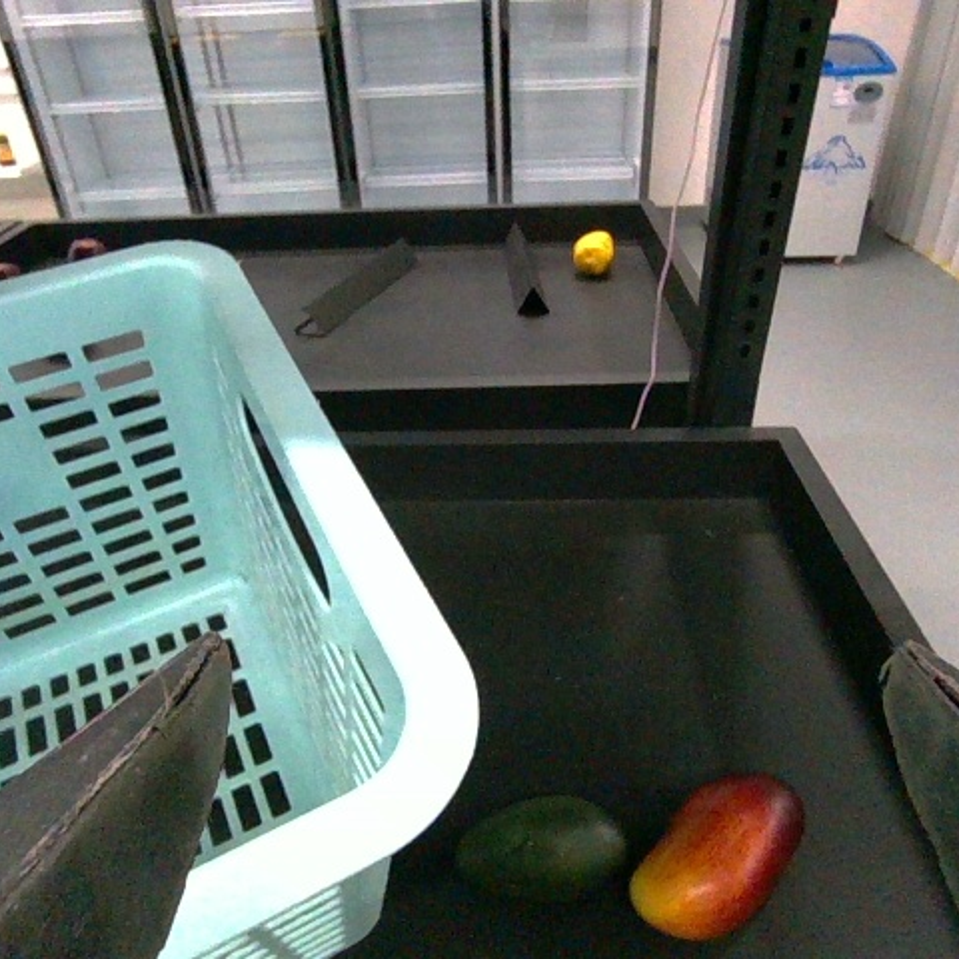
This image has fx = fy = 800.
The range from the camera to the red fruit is 44.3 cm.
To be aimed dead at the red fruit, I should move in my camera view down.
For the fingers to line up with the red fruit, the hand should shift 11.5 cm right.
